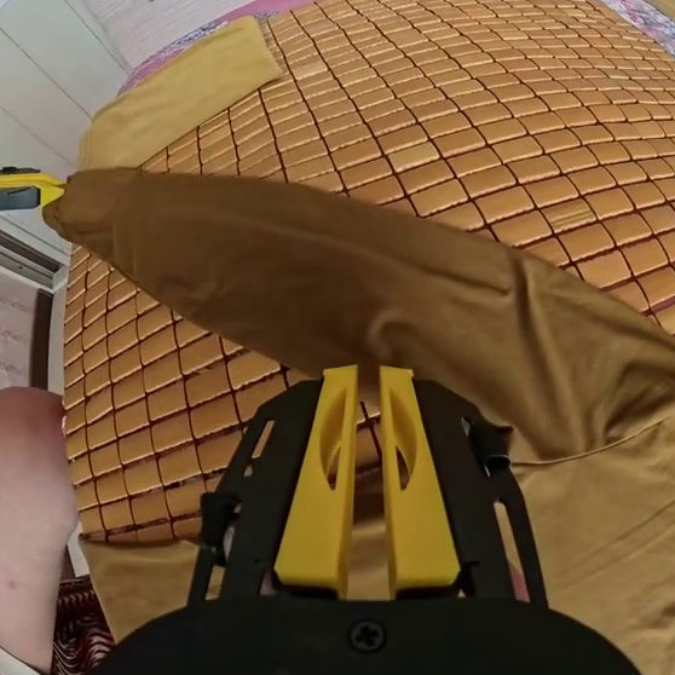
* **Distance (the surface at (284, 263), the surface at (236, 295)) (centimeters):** 4.6
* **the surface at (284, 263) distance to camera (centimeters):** 25.0
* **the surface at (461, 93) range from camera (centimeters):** 27.5
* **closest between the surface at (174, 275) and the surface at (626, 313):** surface at (626, 313)
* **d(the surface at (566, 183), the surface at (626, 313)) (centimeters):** 11.6
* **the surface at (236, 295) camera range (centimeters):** 25.8
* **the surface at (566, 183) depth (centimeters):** 21.8
